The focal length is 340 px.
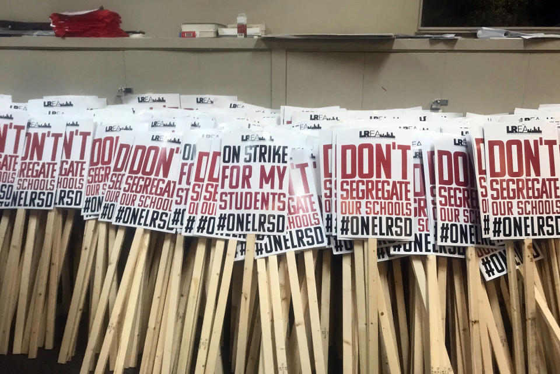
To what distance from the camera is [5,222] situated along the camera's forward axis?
5.59ft

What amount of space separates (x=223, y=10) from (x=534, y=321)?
103 inches

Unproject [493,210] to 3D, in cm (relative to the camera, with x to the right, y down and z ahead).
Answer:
(83, 9, 130)

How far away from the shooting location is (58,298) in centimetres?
206

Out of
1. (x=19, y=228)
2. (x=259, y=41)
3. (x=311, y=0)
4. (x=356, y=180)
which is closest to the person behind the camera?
(x=356, y=180)

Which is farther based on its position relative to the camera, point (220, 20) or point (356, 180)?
point (220, 20)

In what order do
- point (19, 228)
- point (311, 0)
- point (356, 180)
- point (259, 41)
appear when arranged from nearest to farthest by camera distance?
point (356, 180)
point (19, 228)
point (259, 41)
point (311, 0)

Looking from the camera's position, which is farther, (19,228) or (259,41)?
(259,41)

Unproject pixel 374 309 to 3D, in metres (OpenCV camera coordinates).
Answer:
(0.37, 0.47, 1.29)

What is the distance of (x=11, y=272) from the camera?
169 centimetres

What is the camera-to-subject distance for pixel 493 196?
51.4 inches

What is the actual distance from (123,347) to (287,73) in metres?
1.69

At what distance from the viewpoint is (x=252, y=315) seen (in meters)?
1.51

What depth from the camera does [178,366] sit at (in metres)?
1.40

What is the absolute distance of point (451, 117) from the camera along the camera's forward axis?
187 cm

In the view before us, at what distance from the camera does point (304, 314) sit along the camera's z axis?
4.83ft

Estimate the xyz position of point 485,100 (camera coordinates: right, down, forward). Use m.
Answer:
(1.27, -0.53, 2.07)

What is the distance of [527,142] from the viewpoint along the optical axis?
4.33 ft

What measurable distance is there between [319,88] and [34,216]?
1730mm

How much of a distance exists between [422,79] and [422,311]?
1.37m

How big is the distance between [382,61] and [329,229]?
4.02ft

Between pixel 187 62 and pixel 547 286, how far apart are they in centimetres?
223

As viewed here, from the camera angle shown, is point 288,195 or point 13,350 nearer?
point 288,195
